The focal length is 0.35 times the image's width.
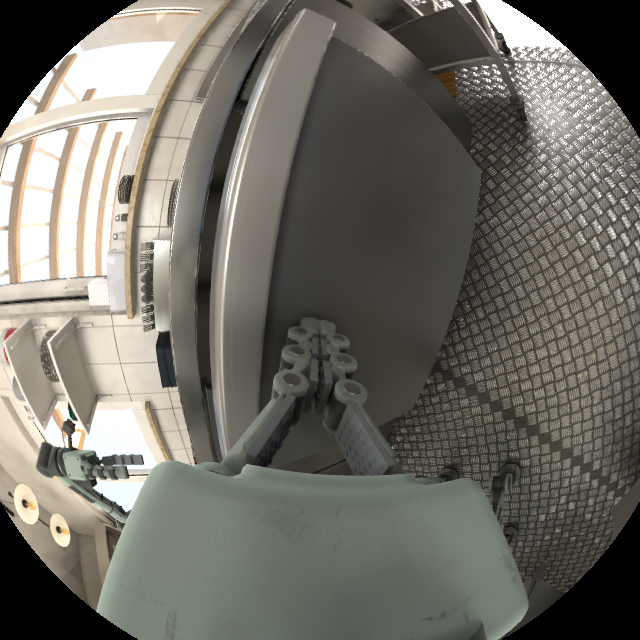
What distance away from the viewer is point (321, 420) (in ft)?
0.727

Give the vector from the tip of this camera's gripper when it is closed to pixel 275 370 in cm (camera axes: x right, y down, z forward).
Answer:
(-3.1, 2.3, 1.5)

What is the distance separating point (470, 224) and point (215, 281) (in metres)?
0.328

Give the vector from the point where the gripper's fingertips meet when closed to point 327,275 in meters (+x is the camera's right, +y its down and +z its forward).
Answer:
(0.008, -0.048, 0.007)

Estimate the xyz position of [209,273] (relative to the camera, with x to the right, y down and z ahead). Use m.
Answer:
(-0.487, -0.205, 0.879)

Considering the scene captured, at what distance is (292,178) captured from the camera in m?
0.115

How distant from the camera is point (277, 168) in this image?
0.312 ft

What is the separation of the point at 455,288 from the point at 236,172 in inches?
12.12

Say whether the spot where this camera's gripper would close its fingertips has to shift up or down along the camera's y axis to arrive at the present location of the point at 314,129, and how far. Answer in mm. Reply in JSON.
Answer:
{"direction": "up", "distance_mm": 139}

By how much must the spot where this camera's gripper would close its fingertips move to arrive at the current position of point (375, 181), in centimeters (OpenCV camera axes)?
(4.6, -12.3, -0.4)

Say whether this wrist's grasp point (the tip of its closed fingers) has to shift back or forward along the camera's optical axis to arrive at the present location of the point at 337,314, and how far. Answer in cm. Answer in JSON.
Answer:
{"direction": "forward", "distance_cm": 2.6}

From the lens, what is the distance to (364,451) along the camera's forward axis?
6.8 centimetres

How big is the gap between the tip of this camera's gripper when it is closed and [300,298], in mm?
33

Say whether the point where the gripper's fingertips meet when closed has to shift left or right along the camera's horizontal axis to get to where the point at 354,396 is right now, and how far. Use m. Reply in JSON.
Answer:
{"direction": "right", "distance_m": 0.017}

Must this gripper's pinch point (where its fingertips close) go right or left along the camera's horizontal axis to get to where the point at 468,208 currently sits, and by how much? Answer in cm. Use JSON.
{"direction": "right", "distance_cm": 20.9}

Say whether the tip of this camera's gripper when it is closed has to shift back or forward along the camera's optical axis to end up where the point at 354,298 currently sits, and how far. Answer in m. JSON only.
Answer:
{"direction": "forward", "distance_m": 0.030}

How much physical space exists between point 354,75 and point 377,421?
1.322 ft

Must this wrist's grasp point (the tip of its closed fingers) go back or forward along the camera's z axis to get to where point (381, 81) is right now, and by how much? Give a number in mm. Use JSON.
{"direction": "back", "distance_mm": 45}

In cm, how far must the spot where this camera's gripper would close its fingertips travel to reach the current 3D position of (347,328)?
4.7

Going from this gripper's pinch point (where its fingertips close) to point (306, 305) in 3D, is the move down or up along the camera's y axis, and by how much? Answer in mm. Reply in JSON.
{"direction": "up", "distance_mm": 26}
